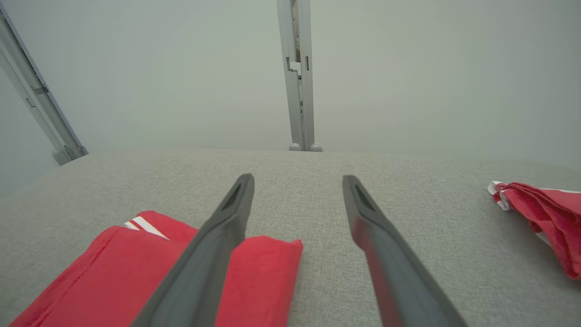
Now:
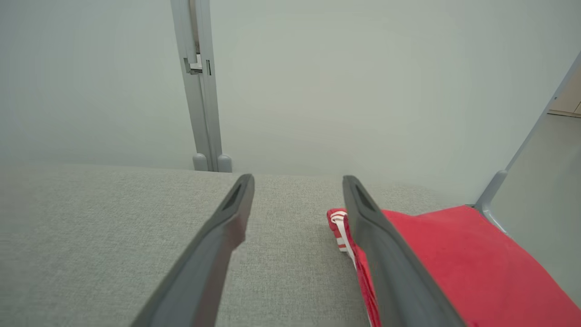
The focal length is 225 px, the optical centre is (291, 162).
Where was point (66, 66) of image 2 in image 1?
[195, 75]
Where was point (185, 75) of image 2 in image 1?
[286, 73]
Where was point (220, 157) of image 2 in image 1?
[313, 146]
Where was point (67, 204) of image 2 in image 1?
[220, 170]
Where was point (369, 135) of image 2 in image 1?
[472, 117]
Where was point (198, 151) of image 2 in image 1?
[293, 140]
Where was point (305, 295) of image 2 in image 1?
[439, 242]
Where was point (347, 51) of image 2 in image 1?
[447, 29]
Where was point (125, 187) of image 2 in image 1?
[257, 160]
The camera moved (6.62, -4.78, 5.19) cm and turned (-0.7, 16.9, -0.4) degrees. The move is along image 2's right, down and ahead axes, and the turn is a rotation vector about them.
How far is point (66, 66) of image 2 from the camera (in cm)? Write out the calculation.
Same point in image 1: (195, 75)
Lens distortion: too large to triangulate
Estimated depth ~ 52.9 cm
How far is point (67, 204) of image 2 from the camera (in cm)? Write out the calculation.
Same point in image 1: (220, 170)
Lens distortion: too large to triangulate
Estimated depth ~ 28.5 cm
